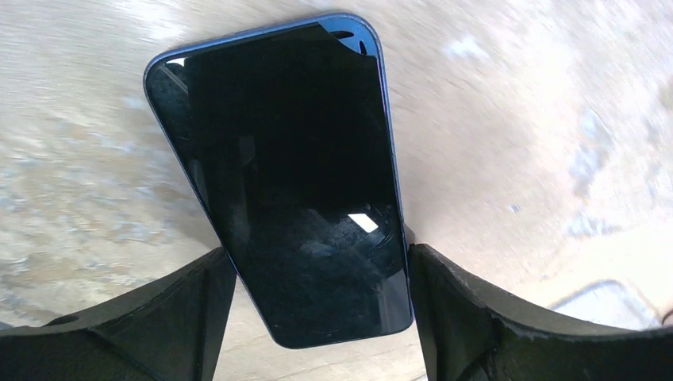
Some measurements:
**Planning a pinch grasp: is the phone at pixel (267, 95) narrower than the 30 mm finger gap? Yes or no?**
No

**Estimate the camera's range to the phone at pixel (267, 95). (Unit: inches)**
4.2

